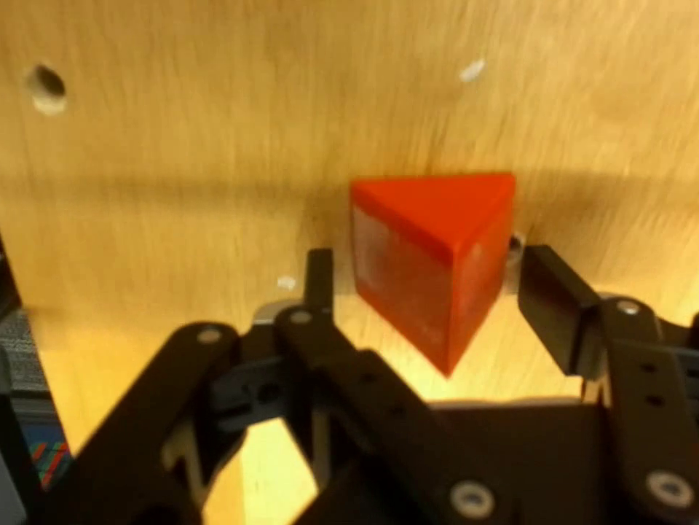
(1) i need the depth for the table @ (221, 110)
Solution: 14.0cm from the camera.
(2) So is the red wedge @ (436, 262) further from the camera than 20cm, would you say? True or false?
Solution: false
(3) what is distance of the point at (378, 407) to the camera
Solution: I'd say 8.2cm.
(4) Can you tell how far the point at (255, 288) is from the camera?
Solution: Close to 16.9cm.
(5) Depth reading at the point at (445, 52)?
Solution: Looks like 13.0cm.
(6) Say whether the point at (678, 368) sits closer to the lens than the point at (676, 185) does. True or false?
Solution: true
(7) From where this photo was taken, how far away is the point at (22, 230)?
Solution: Close to 16.3cm.
